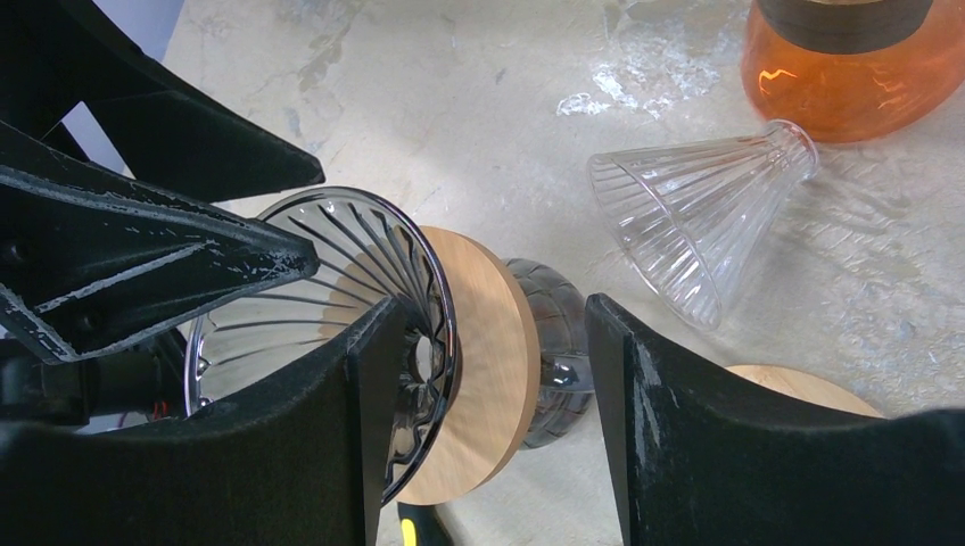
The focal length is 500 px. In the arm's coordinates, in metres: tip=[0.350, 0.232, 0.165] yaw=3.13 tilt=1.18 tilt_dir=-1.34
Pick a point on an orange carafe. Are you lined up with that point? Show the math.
Orange carafe: at (852, 67)
Where the gripper would land if lowered vertically: (572, 386)
Offset right in the picture: about 0.115 m
Offset up in the picture: about 0.103 m
Picture right, in the arm's axes = (cos(yaw), sin(yaw)) = (cos(3.13), sin(3.13)) = (-1.000, 0.012)
Picture up, in the arm's axes = (-sin(yaw), cos(yaw)) = (-0.012, -1.000)
Move = offset right * picture right + offset up * picture up = 0.115 * (-1.000, 0.012) + 0.103 * (-0.012, -1.000) = (-0.116, -0.102) m
New position = tip + move = (0.350, 0.232) + (-0.116, -0.102) = (0.234, 0.130) m
Distance to move = sqrt((-0.116)^2 + (-0.102)^2) = 0.154 m
Lined up (within 0.02 m)? 0.154 >= 0.02, so no
